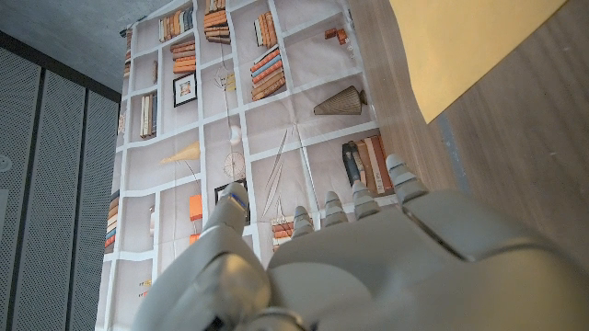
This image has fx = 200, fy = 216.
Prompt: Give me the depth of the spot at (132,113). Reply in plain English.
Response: Roughly 28.3 inches from the viewpoint.

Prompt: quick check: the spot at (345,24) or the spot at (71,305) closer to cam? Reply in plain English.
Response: The spot at (345,24) is the nearer one.

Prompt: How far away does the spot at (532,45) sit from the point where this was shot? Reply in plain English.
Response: About 4.6 inches from the camera.

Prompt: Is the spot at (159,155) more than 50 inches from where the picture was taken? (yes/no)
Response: No.

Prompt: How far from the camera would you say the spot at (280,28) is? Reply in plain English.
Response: Depth: 24.5 inches.

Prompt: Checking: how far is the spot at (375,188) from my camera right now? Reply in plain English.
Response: It's 17.8 inches away.

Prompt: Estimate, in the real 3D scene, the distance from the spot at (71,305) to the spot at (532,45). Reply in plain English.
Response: Roughly 64.7 inches in a straight line.

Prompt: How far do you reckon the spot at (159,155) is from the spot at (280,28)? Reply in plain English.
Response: The distance is about 20.3 inches.

